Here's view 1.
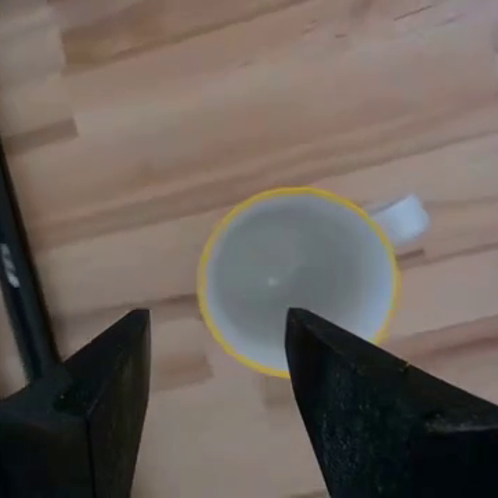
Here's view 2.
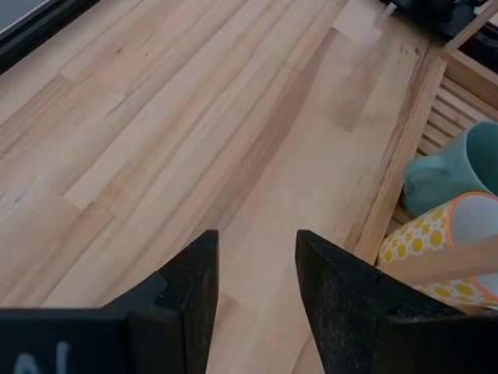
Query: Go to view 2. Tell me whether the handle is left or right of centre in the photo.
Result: Right.
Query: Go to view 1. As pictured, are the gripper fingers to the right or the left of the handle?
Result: Left.
